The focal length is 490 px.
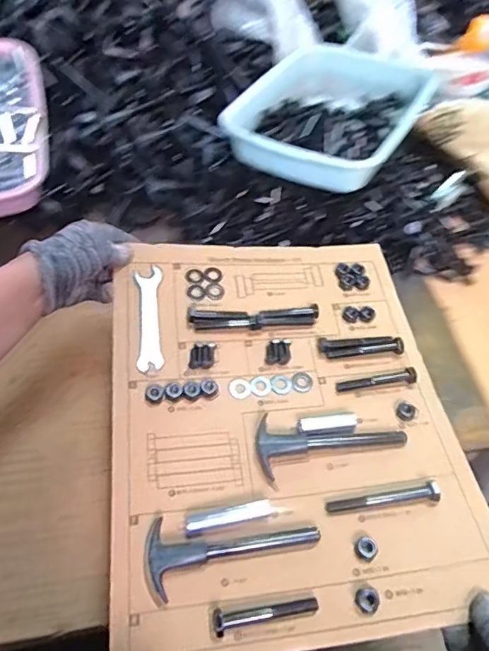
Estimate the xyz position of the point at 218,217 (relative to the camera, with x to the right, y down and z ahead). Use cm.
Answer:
(-4.0, -16.4, 73.8)

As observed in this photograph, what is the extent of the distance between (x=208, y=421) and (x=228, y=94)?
63.0cm

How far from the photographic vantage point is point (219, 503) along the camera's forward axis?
399mm

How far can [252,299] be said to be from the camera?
1.672ft

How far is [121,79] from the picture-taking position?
0.81 meters

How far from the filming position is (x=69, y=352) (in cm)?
57.9

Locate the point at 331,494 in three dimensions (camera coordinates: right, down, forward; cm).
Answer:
(7.3, 14.1, 40.5)

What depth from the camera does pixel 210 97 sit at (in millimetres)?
812

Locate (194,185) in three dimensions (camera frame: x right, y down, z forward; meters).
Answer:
(-0.075, -0.212, 0.735)

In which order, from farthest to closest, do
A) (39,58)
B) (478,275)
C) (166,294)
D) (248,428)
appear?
(39,58), (478,275), (166,294), (248,428)

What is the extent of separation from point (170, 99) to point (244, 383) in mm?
559

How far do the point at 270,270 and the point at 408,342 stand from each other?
16.3 cm

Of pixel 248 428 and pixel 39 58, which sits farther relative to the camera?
pixel 39 58

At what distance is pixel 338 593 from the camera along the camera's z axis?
361mm

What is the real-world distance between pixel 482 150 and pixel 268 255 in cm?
44.5

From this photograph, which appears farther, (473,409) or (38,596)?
(473,409)

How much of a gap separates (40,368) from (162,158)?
1.300ft

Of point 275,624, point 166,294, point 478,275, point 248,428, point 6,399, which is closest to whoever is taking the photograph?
point 275,624

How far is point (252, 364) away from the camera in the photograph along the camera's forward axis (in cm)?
46.8

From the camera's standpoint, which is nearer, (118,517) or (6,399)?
(118,517)

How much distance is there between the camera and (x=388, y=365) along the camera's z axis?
0.48m

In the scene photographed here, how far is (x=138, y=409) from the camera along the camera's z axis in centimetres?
43.0

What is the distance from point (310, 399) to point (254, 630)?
0.19 m
